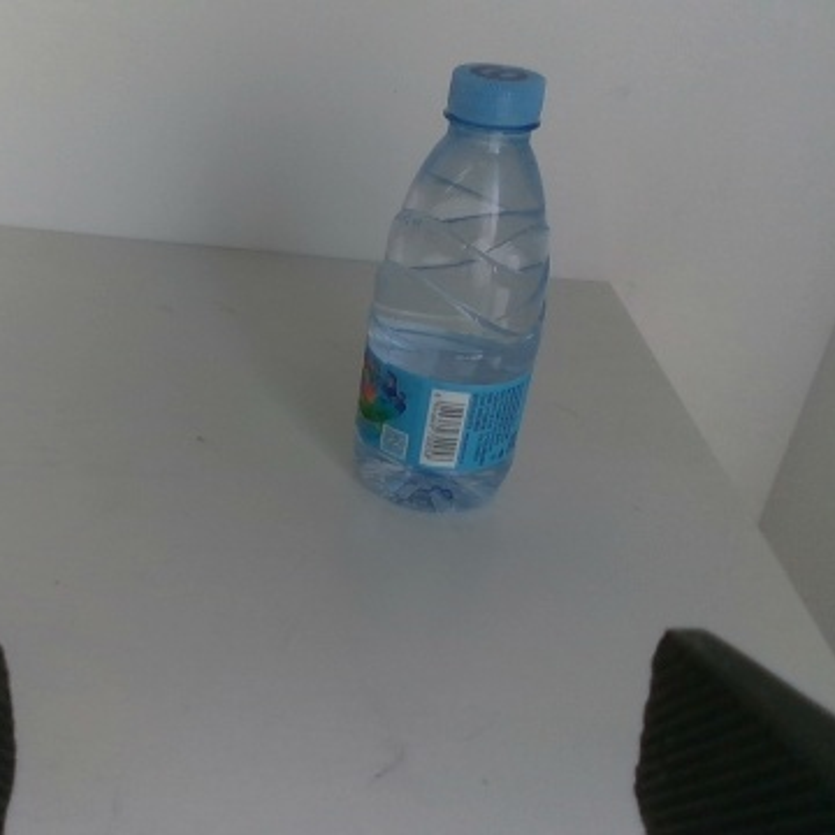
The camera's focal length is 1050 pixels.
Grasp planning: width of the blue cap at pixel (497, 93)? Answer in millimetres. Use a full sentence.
For the blue cap at pixel (497, 93), the width is 21 mm.
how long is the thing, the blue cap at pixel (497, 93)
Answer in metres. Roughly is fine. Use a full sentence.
In the real world, the longest dimension of the blue cap at pixel (497, 93) is about 0.03 m.
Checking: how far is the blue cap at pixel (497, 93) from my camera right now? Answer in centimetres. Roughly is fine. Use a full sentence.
Looking through the camera, the blue cap at pixel (497, 93) is about 35 cm away.
